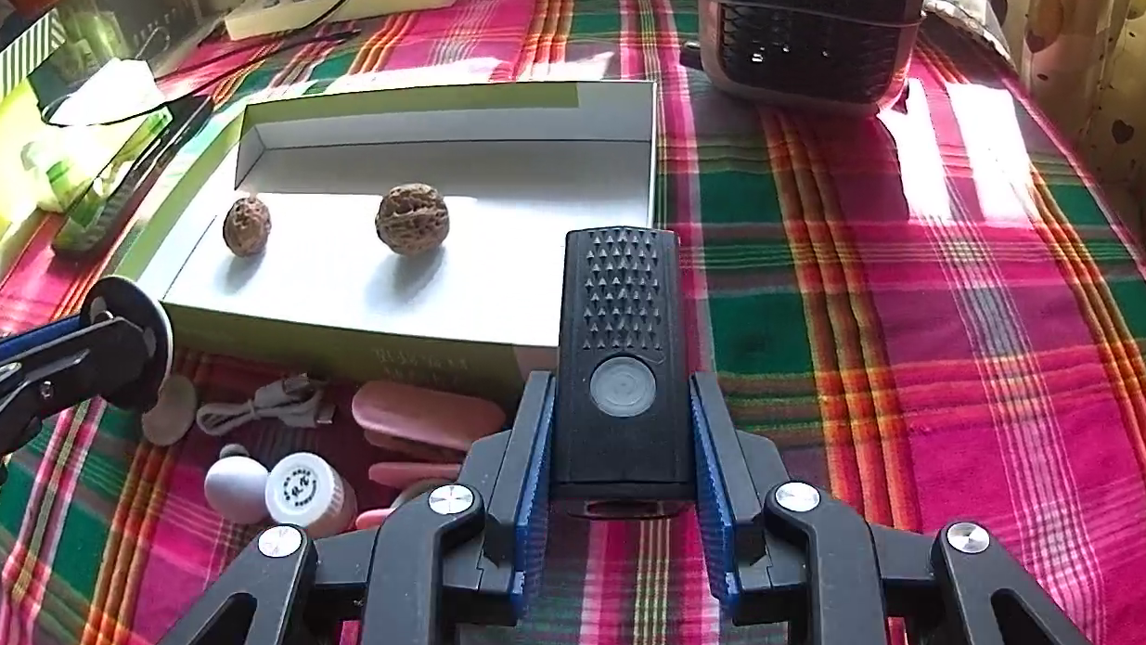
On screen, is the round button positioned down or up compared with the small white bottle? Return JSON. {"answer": "up"}
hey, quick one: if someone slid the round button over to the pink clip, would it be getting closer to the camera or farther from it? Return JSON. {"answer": "farther"}
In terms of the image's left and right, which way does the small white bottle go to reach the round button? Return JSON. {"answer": "right"}
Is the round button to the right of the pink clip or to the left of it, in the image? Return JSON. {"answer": "right"}
